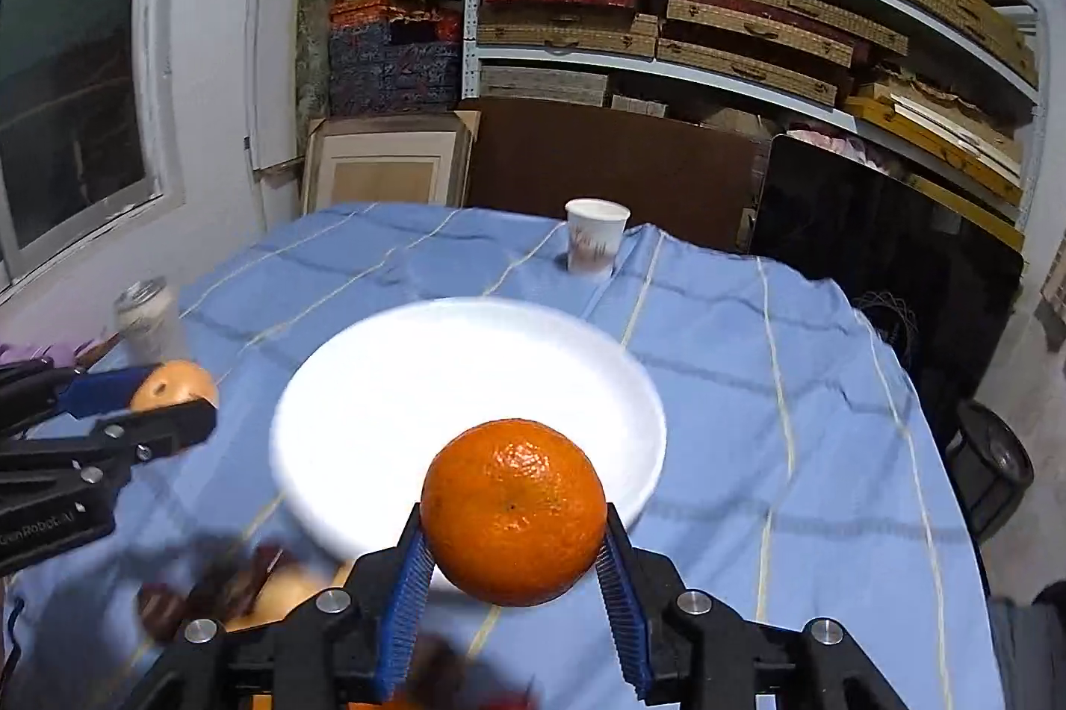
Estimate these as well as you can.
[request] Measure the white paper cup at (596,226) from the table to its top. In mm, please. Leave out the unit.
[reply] 78
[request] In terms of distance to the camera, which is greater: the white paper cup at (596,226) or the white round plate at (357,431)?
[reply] white paper cup
